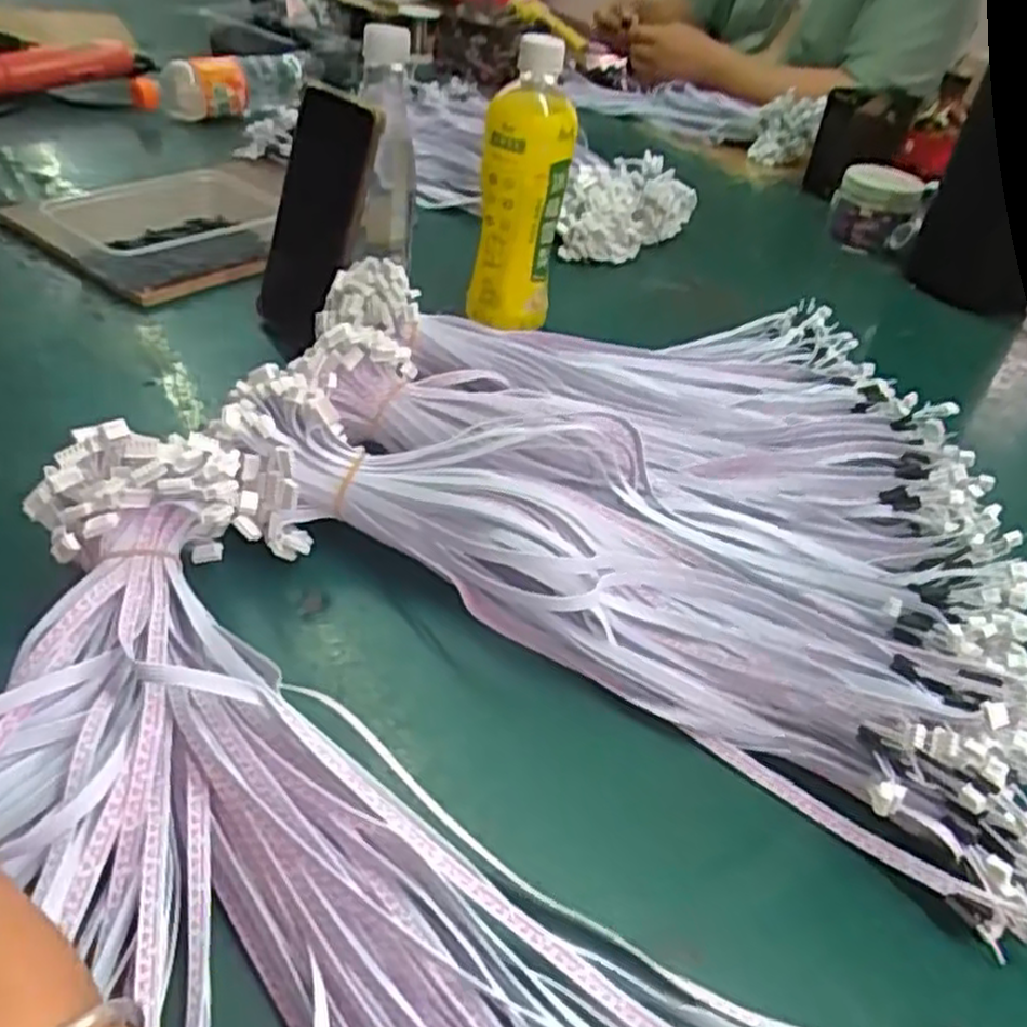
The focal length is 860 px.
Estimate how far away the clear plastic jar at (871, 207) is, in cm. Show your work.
Opposite edges: (830, 208), (921, 207)
Actual size ≈ 9.5 cm
Size in the image = √((921 − 830)² + (208 − 207)²) = 91 px
Depth = focal length × actual size ÷ size in the image = 860 × 9.5 ÷ 91 = 89.8 cm
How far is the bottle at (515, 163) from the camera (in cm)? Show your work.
Opposite edges: (549, 34), (499, 330)
Actual size ≈ 22.2 cm
Size in the image = √((549 − 499)² + (330 − 34)²) = 300 px
Depth = focal length × actual size ÷ size in the image = 860 × 22.2 ÷ 300 = 63.6 cm
